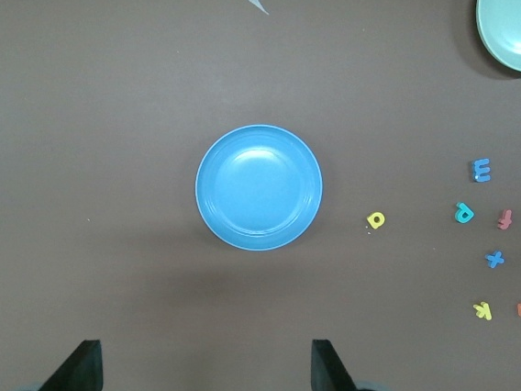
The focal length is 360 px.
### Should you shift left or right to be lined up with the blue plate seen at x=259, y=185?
Right.

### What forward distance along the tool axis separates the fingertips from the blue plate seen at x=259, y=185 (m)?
Approx. 0.414 meters.

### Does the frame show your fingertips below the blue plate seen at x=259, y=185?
Yes.

